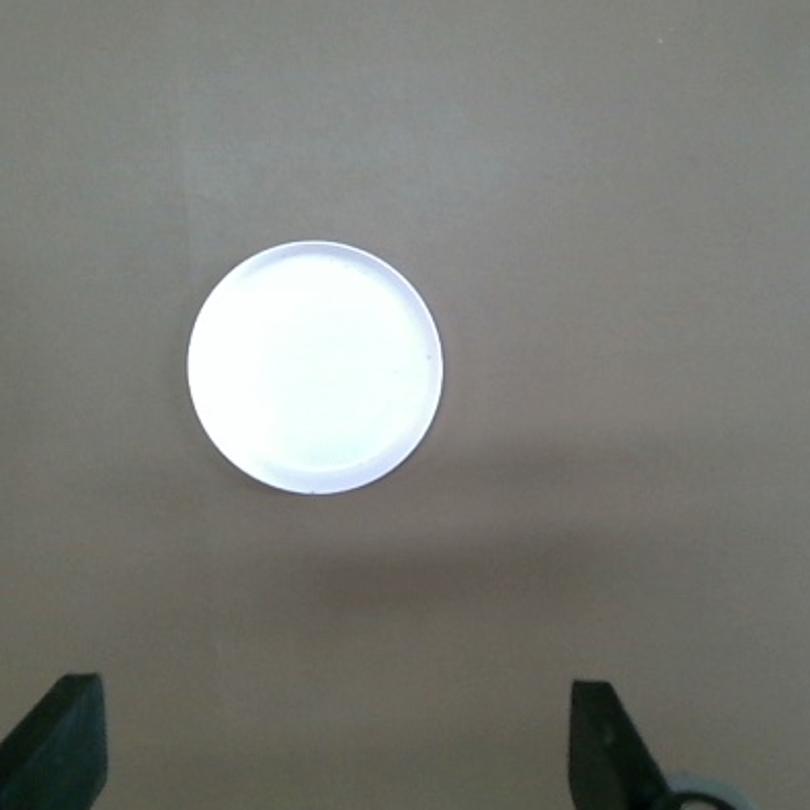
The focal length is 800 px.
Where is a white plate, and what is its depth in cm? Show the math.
Location: (316, 349)
Edge pixels: (189, 368), (441, 368)
Size in pixels = 441 − 189 = 252 px
Physical size ≈ 18.5 cm
Depth = focal length × physical size / size in pixels = 800 × 18.5 / 252 = 58.7 cm
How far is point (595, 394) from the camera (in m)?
0.603
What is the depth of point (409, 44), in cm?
56.2
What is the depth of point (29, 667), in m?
0.630
